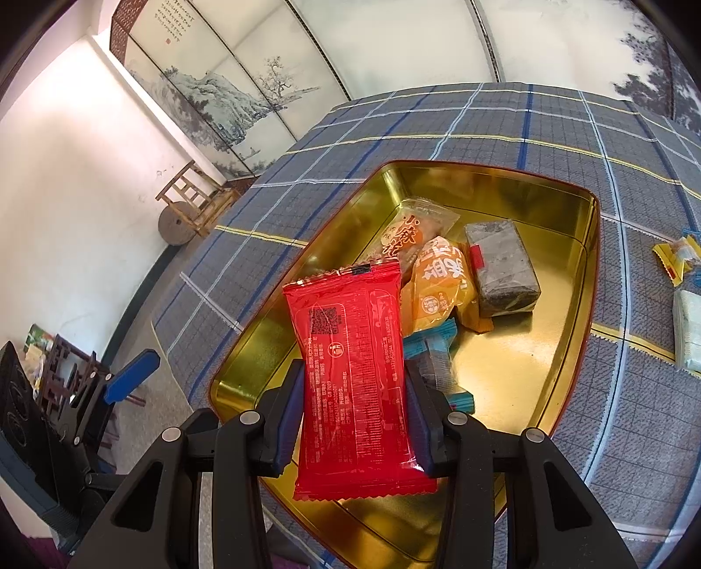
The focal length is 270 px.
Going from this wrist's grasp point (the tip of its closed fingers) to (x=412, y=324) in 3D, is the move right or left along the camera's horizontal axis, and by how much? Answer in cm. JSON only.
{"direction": "right", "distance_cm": 3.1}

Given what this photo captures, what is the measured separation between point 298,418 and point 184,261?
8.990 ft

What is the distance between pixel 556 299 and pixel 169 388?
1.831 meters

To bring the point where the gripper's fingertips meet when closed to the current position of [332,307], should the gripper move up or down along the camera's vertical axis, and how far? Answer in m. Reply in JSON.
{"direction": "up", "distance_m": 0.032}

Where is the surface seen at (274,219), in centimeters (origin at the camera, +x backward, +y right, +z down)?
(-33.8, -10.2, -10.2)

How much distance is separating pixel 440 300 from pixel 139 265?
3110mm

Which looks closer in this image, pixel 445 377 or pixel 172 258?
pixel 445 377

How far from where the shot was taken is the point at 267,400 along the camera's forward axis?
87 mm

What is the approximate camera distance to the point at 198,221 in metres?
1.647

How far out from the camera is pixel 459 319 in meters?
0.150

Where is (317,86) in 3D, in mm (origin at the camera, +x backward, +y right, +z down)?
(-734, -121, -745)

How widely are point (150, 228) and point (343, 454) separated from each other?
3.070 m

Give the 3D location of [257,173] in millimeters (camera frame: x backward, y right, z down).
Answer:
(-1499, -590, -778)

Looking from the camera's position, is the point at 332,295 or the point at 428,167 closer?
the point at 332,295

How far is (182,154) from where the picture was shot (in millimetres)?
2153

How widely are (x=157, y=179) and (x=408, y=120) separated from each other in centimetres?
284.9

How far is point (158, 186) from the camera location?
209.0 cm

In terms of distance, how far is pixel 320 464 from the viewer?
3.70 inches

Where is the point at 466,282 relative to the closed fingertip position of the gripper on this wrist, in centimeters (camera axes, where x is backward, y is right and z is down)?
(-0.5, 6.0, -4.4)

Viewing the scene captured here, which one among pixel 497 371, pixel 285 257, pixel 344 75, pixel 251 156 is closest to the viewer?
pixel 497 371

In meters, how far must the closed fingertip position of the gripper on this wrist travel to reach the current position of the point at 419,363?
0.033

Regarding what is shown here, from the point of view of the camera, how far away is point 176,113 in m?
1.153

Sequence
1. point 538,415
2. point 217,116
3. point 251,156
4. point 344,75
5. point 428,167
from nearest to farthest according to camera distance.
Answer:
1. point 538,415
2. point 428,167
3. point 344,75
4. point 217,116
5. point 251,156

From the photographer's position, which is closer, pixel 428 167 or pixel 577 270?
pixel 577 270

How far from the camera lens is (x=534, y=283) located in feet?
0.396

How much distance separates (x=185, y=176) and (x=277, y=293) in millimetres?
2104

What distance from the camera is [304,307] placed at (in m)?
0.123
